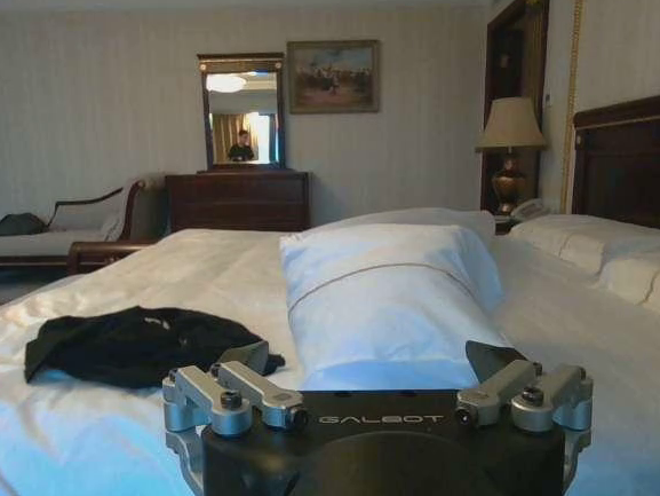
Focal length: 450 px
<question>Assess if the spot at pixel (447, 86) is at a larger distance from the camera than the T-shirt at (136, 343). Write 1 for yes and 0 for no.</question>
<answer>1</answer>
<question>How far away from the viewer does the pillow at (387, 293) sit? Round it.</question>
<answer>0.6 m</answer>
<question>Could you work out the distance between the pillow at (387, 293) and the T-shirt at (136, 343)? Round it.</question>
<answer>0.4 m</answer>
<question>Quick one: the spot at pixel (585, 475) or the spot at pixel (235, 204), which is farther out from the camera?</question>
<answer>the spot at pixel (235, 204)</answer>
